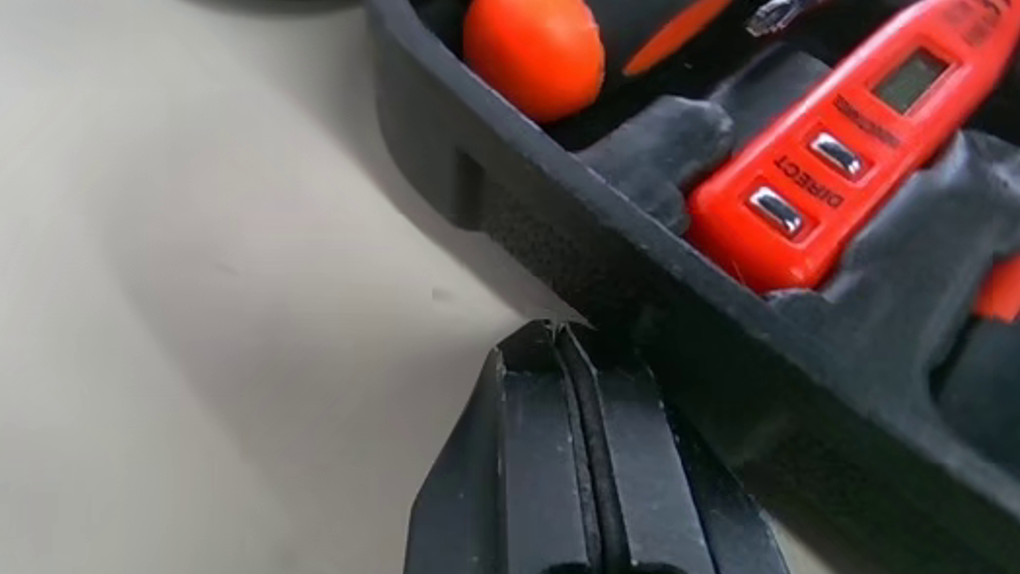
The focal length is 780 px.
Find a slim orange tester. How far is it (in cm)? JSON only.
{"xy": [777, 215], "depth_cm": 9.7}
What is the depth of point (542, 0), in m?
0.10
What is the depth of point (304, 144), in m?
0.12
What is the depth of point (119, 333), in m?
0.10
